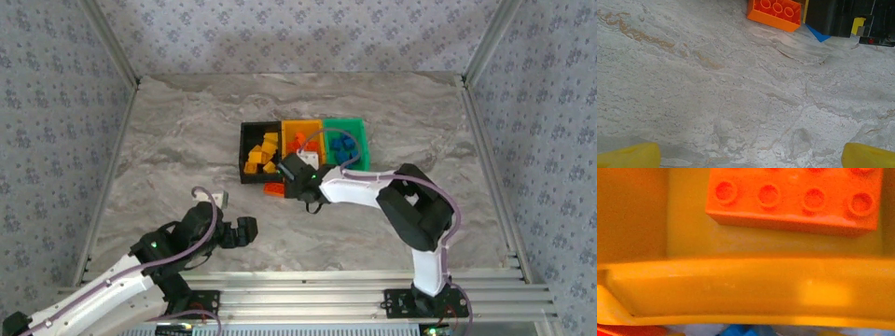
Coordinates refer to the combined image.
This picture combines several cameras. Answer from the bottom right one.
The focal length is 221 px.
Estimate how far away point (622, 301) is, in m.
0.066
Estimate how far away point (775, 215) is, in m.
0.082
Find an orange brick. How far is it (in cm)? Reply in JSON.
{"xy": [793, 186], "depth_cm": 8.2}
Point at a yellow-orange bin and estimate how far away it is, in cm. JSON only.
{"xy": [760, 290], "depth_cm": 5.8}
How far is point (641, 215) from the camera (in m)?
0.089
